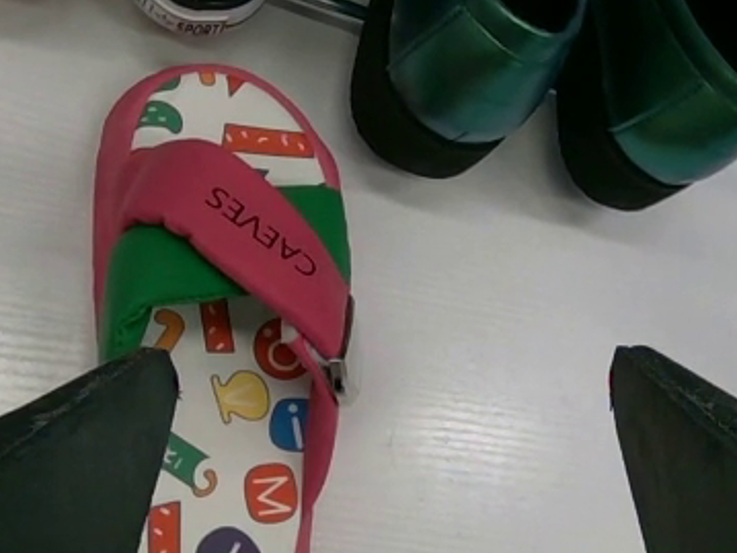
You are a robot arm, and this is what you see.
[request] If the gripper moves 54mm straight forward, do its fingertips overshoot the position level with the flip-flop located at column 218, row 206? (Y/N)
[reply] N.
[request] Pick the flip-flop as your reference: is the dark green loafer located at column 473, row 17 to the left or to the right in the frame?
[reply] Right.
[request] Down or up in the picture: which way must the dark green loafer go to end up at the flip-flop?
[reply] Down.
